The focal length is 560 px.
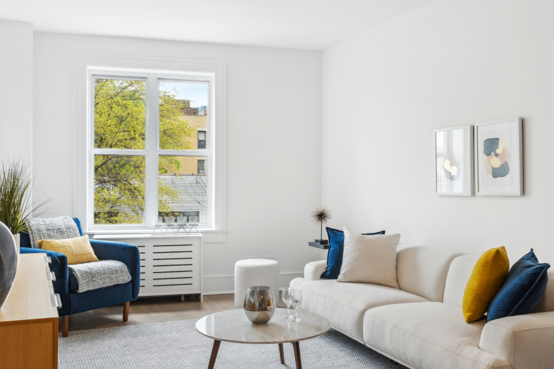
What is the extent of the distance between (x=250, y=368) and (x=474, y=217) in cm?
187

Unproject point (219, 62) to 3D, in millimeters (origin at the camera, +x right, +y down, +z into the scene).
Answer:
(-601, -1279, 5972)

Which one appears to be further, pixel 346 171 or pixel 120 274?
pixel 346 171

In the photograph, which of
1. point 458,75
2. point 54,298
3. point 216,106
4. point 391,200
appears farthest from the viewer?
point 216,106

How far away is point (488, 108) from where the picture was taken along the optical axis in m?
3.79

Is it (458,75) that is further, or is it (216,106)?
(216,106)

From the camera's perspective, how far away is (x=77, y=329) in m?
4.52

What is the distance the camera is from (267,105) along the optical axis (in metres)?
6.11

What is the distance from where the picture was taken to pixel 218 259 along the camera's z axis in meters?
5.91

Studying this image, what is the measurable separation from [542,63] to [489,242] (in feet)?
3.95

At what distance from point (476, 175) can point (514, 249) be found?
60 centimetres

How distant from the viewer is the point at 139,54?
5.75m

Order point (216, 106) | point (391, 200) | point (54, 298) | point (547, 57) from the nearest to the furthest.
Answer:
1. point (54, 298)
2. point (547, 57)
3. point (391, 200)
4. point (216, 106)

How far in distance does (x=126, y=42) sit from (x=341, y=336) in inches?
141

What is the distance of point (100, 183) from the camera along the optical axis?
5733 millimetres

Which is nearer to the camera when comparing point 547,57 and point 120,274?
point 547,57

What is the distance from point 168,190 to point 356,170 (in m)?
1.99

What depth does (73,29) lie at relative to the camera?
5.39 meters

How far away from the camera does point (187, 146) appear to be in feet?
19.8

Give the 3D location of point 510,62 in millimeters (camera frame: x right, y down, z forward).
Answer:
(1522, -790, 3611)

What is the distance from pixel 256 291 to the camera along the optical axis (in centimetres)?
314

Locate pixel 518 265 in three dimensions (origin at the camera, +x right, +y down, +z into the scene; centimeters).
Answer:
(131, 44, 295)

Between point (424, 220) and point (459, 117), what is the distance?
87 cm
